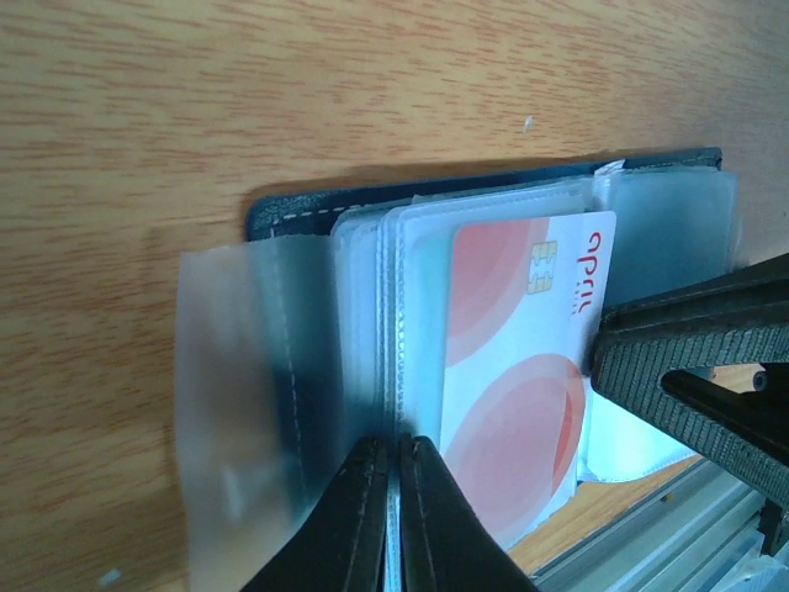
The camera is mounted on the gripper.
Suppose two copies of the card at [518, 370] slid sideways at the same speed in opposite directions. Which way, left or right, is the one that exits the photo last going?
A. right
B. left
B
To keep a napkin apart from the card at [518, 370], which side of the photo, right or left, should it be placed on?
A. left
B. right
A
